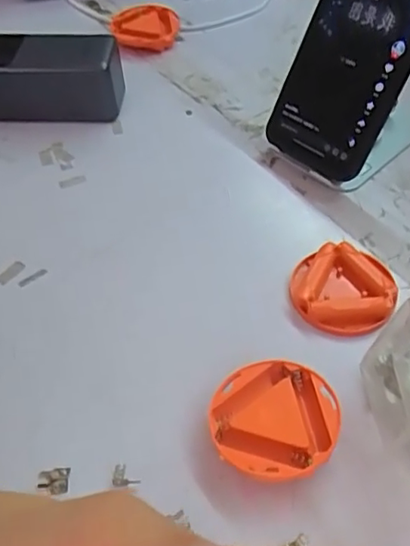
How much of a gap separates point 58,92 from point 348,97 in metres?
0.224

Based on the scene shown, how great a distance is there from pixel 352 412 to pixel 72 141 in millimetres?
302

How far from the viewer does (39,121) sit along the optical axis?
471 mm

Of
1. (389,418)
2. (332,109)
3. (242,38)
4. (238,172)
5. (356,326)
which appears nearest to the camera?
(389,418)

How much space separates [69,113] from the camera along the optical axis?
46.6 centimetres

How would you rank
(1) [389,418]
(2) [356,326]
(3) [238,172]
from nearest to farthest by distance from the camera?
(1) [389,418], (2) [356,326], (3) [238,172]

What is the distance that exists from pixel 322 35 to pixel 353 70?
40 mm

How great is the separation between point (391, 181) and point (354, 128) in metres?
0.058

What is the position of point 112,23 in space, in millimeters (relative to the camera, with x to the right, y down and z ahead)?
(-88, -242, 556)

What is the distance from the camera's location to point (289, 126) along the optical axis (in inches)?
16.40

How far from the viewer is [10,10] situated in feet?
2.070

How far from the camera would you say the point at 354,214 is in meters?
0.394

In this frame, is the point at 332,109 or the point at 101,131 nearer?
the point at 332,109

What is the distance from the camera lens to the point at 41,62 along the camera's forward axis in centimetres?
44.8

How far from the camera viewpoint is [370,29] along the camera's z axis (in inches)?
14.86

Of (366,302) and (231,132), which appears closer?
(366,302)

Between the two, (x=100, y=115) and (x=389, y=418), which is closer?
(x=389, y=418)

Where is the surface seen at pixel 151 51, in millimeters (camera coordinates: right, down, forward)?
(-50, -209, 540)

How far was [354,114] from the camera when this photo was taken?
1.255 feet

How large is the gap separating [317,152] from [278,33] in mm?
242

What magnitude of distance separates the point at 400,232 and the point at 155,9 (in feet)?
1.155

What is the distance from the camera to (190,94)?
1.617ft

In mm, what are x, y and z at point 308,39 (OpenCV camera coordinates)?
(76, -170, 411)
